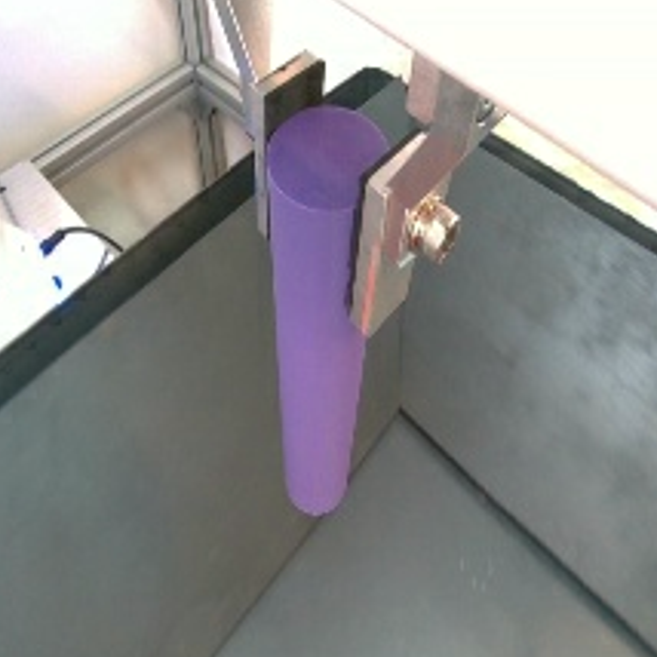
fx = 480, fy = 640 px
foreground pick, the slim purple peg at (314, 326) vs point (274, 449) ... the slim purple peg at (314, 326)
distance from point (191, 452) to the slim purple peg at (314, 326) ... 0.230 meters
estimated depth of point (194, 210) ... 0.396 meters
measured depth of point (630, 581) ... 0.393 meters
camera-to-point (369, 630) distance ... 0.388 meters
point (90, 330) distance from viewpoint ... 0.318 meters
